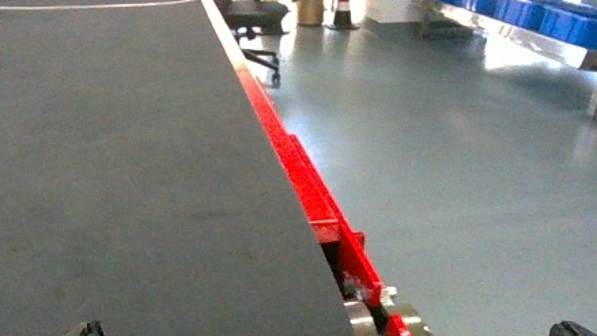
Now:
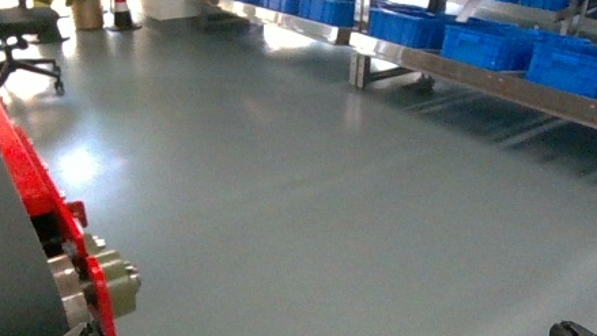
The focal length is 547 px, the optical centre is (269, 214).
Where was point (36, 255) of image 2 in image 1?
[331, 293]
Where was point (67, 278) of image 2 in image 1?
[364, 328]
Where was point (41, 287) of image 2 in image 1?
[338, 334]
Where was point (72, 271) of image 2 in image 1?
[369, 321]
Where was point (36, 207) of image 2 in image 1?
[323, 233]
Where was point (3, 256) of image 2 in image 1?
[299, 289]
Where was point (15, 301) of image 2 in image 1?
out of view
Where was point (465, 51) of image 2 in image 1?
out of view
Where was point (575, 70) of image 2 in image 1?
out of view
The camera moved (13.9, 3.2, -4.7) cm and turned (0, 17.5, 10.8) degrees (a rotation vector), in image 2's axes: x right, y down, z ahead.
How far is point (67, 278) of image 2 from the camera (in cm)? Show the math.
Same point in image 1: (364, 328)
Lens distortion: small
Without the rotation = (364, 328) rotated by (0, -17.5, -10.8) degrees = (216, 323)
Disparity in x = 216 - 67 = 149 px
Pixels from centre = 216 - 269 = -53 px
Depth = (focal length * move right - pixels from centre * move ahead) / disparity = (547 * 13.9 - (-53) * (-4.7)) / 149 = (7603.3 - 249.1) / 149 = 7354.2 / 149 = 49.4 cm
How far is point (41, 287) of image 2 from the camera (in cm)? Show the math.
Same point in image 1: (338, 334)
Lens distortion: small
Without the rotation = (338, 334) rotated by (0, -17.5, -10.8) degrees = (192, 335)
Disparity in x = 192 - 41 = 151 px
Pixels from centre = 192 - 269 = -77 px
Depth = (focal length * move right - pixels from centre * move ahead) / disparity = (547 * 13.9 - (-77) * (-4.7)) / 151 = (7603.3 - 361.9) / 151 = 7241.4 / 151 = 48.0 cm
